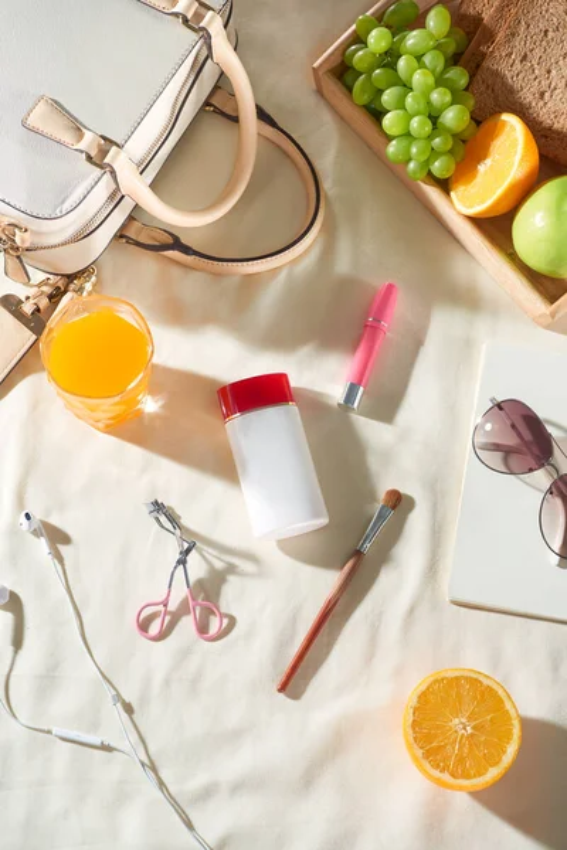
The sunglass dark lens at x=512, y=439 width in cm?
about 5.0 cm
I'd like the distance from the camera to the glass of orange juice at x=99, y=359. Give it in cm.
about 82.7 cm
Before I do anything, I need to know how wide the glass of orange juice at x=99, y=359 is. Give it in cm.
about 6.7 cm
narrower than 10 cm, the orange slice at x=461, y=730? Answer yes or no.
yes
Range to the sunglass dark lens at x=512, y=439 in cm?
about 84.2 cm
What is the distance between the orange slice at x=461, y=730 and the glass of orange juice at x=99, y=359, measured point to point in cm?
about 31.2 cm
